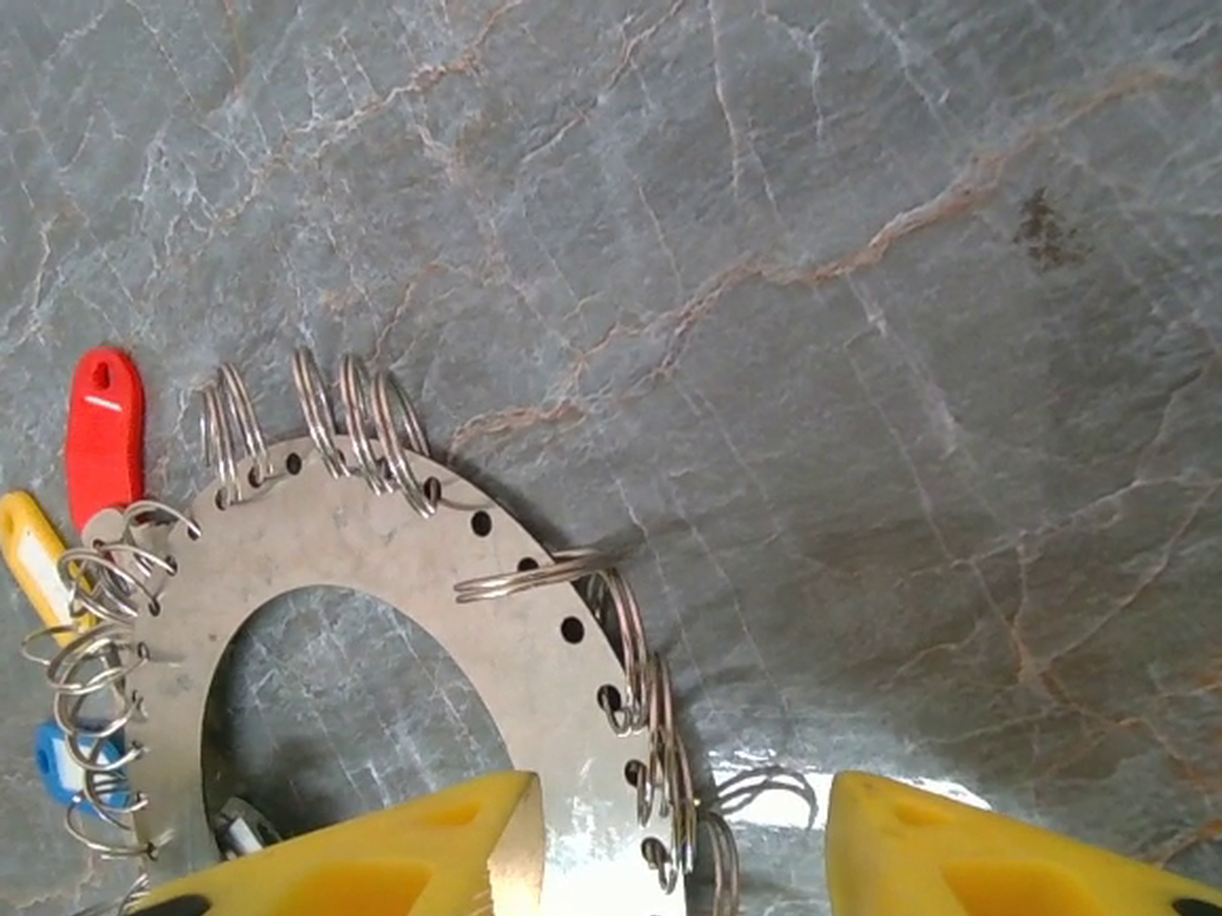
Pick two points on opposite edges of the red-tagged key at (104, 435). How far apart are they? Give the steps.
Physical size ≈ 3.5 cm
Edges: (104, 349), (104, 507)
Apparent size = 507 - 349 = 158 px
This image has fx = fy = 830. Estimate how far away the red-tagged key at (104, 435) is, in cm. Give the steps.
Distance = focal length × physical size / apparent size = 830 × 3.5 / 158 = 18.4 cm
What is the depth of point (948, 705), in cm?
10.1
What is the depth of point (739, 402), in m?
0.11
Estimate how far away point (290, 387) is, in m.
0.15
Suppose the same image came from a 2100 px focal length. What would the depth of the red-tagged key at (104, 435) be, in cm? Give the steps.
Distance = focal length × physical size / apparent size = 2100 × 3.5 / 158 = 46.5 cm
